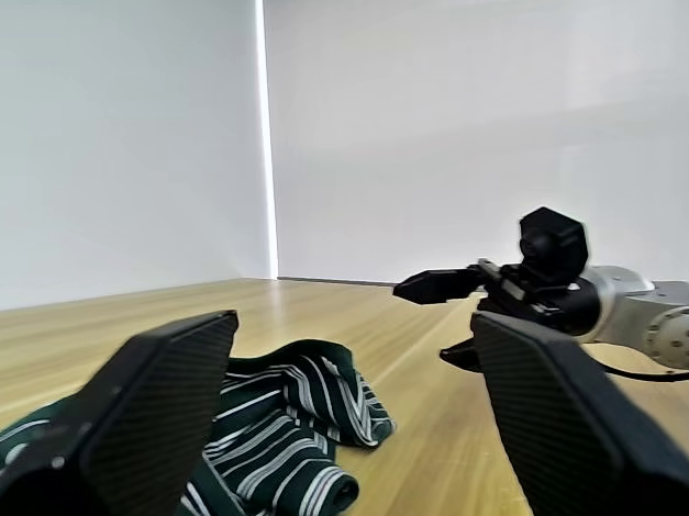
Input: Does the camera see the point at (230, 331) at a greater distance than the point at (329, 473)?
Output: No.
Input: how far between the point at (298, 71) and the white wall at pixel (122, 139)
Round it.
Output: About 0.49 m apart.
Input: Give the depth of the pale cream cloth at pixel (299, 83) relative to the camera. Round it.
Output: There isn't a pale cream cloth in this view.
